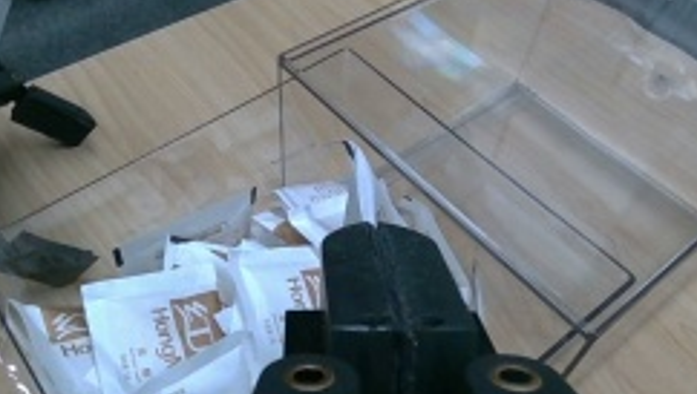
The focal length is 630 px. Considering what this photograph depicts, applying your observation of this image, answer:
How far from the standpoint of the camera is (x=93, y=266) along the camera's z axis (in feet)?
0.835

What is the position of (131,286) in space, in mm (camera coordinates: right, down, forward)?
(-80, 33, 226)

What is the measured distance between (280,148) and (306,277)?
0.068 meters

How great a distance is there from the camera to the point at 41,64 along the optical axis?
123.5 centimetres

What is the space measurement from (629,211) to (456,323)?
12.04 inches

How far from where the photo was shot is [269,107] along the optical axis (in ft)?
0.832

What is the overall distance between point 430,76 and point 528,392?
0.292 meters

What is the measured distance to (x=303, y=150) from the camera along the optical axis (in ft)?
0.926

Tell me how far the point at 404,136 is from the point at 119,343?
131 mm

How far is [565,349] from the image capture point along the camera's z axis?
0.601ft

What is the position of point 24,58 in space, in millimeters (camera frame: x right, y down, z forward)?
(-649, -277, 1237)

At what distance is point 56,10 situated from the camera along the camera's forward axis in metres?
1.342

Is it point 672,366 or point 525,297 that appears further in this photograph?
point 672,366

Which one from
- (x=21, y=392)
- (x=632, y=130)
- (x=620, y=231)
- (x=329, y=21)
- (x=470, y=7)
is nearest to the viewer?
(x=21, y=392)

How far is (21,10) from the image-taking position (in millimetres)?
1330

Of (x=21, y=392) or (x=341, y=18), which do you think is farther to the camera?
(x=341, y=18)

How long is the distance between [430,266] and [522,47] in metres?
0.320

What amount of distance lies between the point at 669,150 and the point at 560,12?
0.325ft

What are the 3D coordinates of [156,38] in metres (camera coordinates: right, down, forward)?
(-0.130, -0.107, 0.424)

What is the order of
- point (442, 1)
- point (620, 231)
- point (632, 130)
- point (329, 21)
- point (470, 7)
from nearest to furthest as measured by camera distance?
point (442, 1)
point (470, 7)
point (620, 231)
point (632, 130)
point (329, 21)

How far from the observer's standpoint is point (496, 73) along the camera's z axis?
402 mm

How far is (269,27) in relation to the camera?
442mm

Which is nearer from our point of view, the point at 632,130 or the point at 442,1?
the point at 442,1
